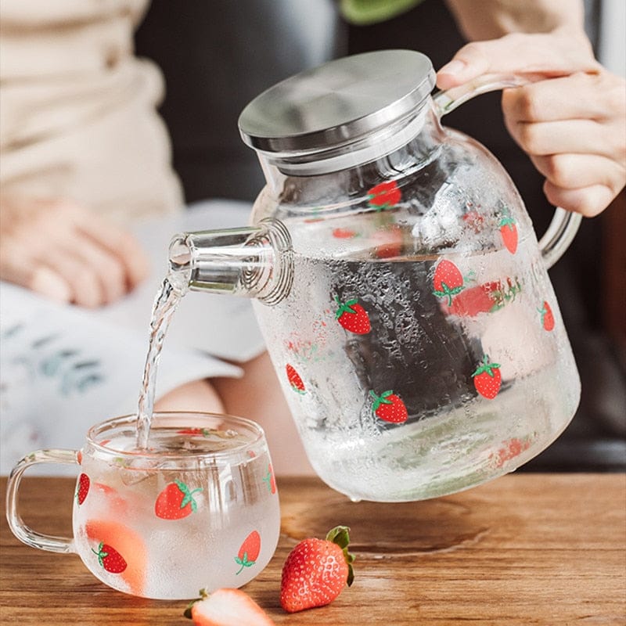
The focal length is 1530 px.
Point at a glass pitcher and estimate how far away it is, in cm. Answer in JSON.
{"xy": [395, 282], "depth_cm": 72.3}
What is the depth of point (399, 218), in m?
0.73
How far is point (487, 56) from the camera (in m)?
0.81
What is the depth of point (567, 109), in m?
0.84
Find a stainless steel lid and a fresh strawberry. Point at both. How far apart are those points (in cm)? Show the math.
Stainless steel lid: pixel (337, 102), depth: about 71.8 cm
Fresh strawberry: pixel (316, 571), depth: about 69.2 cm
Gap across the image: about 21.6 cm
Depth gap = 71.8 - 69.2 = 2.6 cm
Straight-line distance = sqrt(gap across the image^2 + depth gap^2) = sqrt(21.6^2 + 2.6^2) = 21.8 cm
